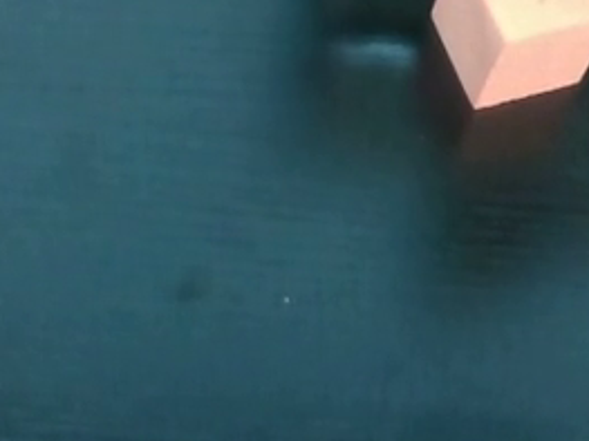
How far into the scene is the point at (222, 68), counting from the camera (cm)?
About 39.2 centimetres from the camera.
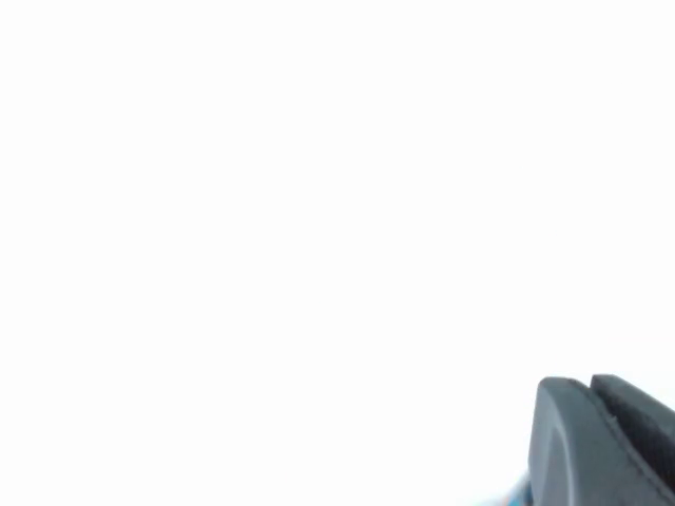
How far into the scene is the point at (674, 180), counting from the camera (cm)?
About 40.6 centimetres from the camera.
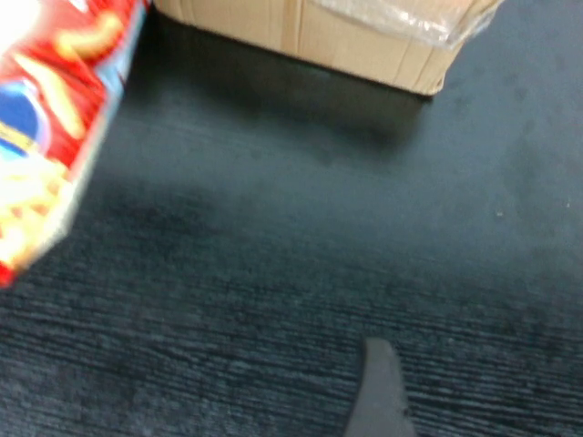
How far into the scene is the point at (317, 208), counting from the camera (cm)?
About 50.0 centimetres from the camera.
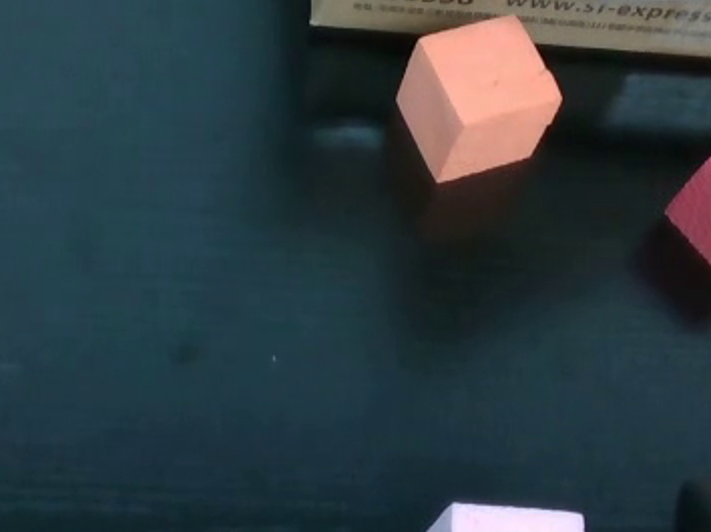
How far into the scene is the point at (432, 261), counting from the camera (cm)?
About 38.8 centimetres from the camera.
